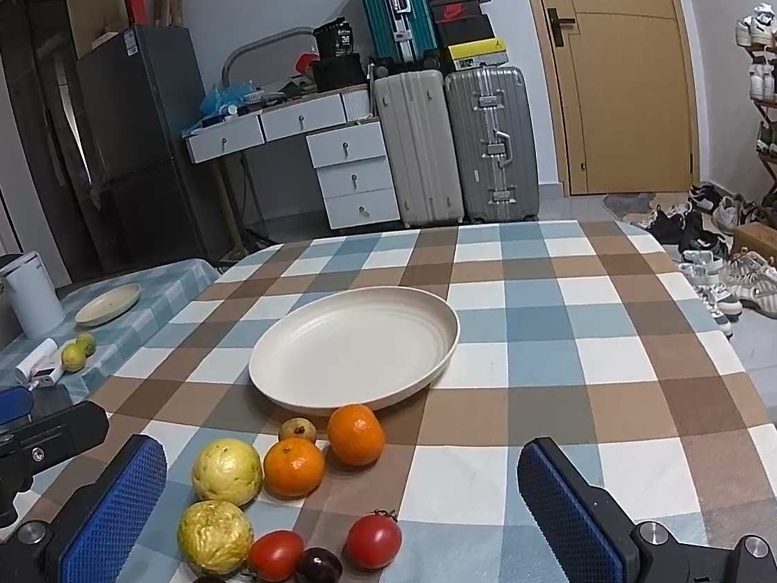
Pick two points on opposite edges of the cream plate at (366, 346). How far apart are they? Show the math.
Actual size: about 19.7 cm
Edges: (251, 358), (457, 340)
Size in pixels = sqrt((457 - 251)^2 + (358 - 340)^2) = 207 px
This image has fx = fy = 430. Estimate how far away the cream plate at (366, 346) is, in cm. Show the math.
Depth = focal length * actual size / size in pixels = 430 * 19.7 / 207 = 40.9 cm
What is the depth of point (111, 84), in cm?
185.9
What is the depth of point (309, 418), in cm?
35.2
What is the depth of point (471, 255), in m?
0.571
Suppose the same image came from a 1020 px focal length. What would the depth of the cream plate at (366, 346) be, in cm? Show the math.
Depth = focal length * actual size / size in pixels = 1020 * 19.7 / 207 = 97.1 cm
